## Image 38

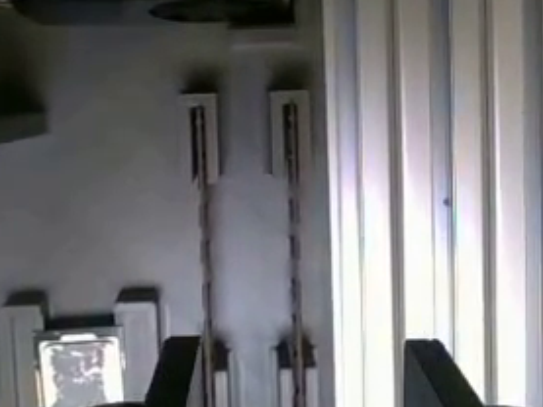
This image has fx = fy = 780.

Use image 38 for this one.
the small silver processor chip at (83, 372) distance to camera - 12.7 in
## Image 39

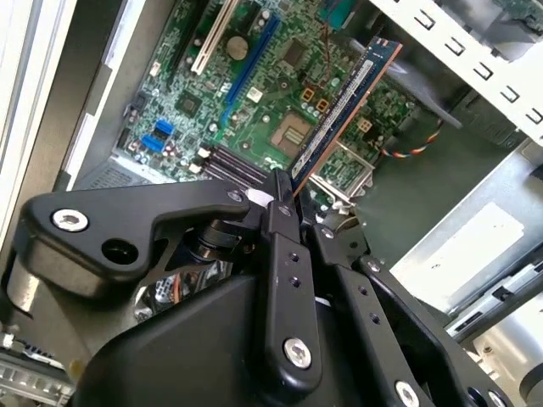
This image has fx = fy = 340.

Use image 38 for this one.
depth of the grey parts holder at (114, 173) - 12.6 in
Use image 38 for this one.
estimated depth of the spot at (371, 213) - 13.1 in
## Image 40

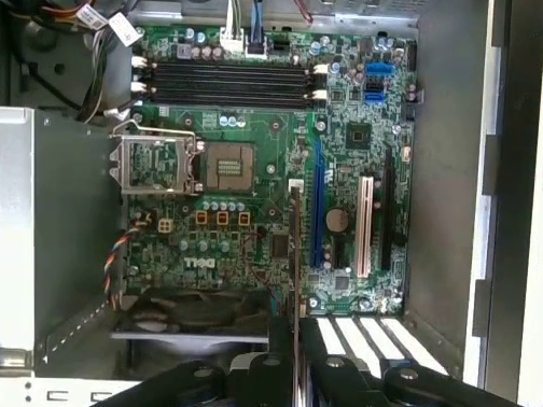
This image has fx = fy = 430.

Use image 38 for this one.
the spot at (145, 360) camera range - 12.8 in
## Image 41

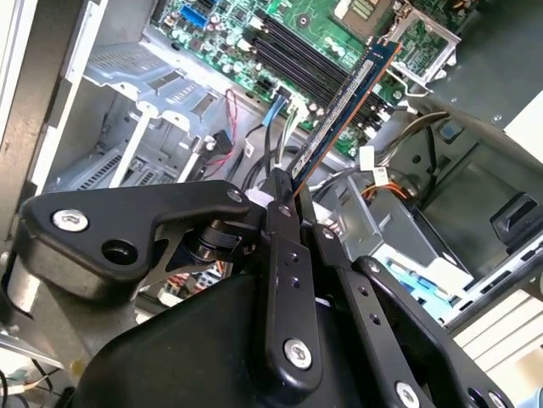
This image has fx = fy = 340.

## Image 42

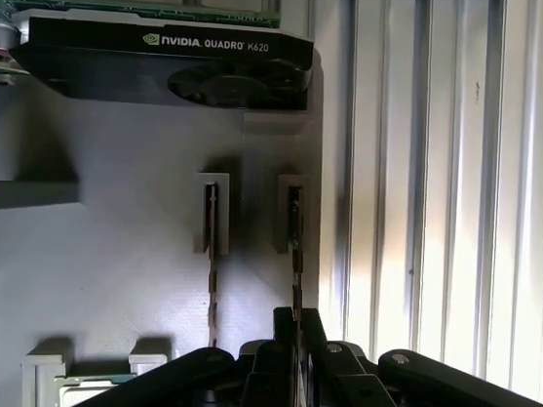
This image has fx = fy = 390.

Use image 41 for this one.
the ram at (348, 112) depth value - 5.1 in
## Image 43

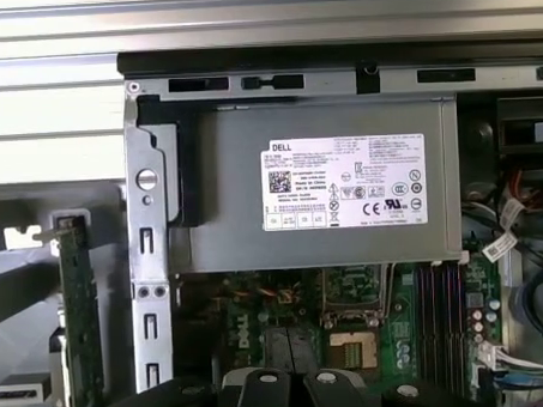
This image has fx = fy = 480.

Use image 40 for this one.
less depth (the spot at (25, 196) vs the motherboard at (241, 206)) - The spot at (25, 196)
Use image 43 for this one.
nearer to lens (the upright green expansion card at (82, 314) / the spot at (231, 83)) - The spot at (231, 83)
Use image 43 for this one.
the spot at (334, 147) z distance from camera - 8.8 in
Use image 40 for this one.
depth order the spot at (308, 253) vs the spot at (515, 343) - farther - The spot at (308, 253)
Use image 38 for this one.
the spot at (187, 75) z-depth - 12.4 in
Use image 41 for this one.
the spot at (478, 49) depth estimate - 11.0 in
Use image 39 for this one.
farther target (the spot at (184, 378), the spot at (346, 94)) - The spot at (346, 94)
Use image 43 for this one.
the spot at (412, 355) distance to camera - 14.7 in
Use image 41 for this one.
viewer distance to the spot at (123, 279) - 2.5 in
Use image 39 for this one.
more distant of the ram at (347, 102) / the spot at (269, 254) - The ram at (347, 102)
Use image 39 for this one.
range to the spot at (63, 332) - 2.5 in
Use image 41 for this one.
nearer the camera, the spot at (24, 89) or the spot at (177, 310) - The spot at (177, 310)
